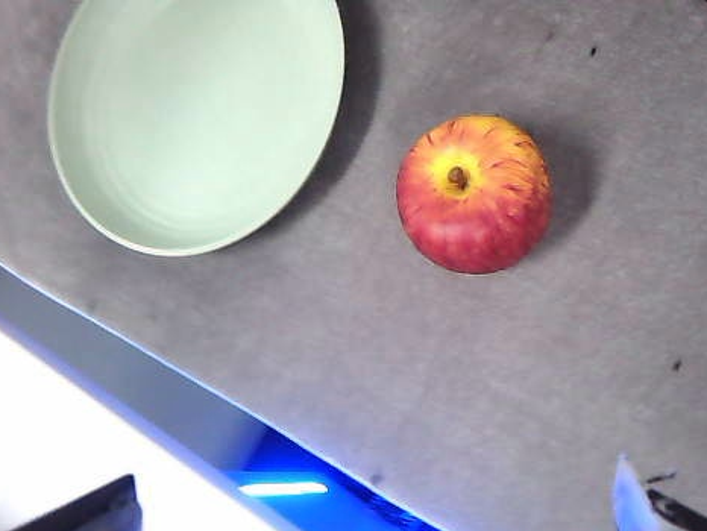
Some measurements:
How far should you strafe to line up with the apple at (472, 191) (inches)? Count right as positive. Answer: 1.6
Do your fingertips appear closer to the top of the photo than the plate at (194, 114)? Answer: No.
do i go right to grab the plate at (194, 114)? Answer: No.
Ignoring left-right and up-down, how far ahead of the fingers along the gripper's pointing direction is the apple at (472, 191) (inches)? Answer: 7.7
